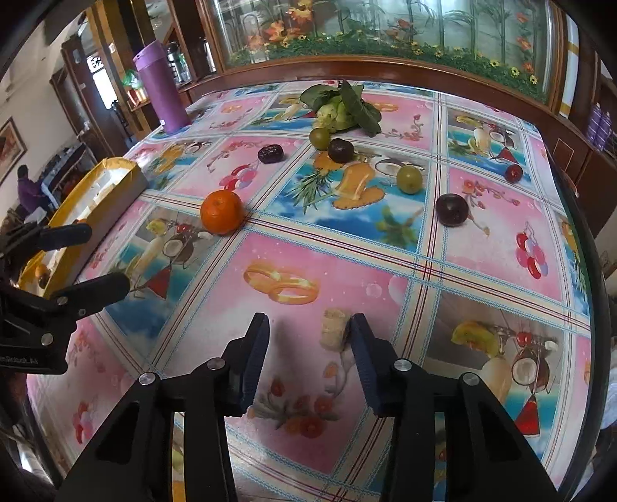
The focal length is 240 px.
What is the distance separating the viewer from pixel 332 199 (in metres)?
0.191

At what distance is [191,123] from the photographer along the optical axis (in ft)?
1.325

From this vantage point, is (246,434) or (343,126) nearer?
(246,434)

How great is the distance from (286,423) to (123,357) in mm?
137

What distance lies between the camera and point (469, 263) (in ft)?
0.456

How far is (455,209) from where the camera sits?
0.480 ft

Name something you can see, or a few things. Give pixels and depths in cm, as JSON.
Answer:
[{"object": "pale beige chunk", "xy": [334, 328], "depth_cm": 11.5}, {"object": "orange", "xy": [223, 211], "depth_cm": 16.7}, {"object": "yellow-taped box", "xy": [115, 192], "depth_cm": 22.0}, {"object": "leafy custard apple", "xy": [335, 110], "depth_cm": 23.4}, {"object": "purple tumbler", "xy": [161, 89], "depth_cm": 31.9}]

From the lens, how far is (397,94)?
285 mm

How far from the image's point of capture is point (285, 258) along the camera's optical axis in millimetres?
164

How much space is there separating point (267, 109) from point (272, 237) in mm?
300

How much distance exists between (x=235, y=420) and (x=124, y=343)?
0.114 meters

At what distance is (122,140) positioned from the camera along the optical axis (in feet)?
8.330

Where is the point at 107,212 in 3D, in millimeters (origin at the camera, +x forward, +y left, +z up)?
(217, 252, 58)

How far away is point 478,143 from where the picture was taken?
22.1 cm

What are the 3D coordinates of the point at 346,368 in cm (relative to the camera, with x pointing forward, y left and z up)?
(11.7, -2.2, -6.0)

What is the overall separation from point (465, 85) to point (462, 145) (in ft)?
2.819

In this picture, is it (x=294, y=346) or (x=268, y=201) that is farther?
(x=268, y=201)

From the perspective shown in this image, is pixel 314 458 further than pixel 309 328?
No
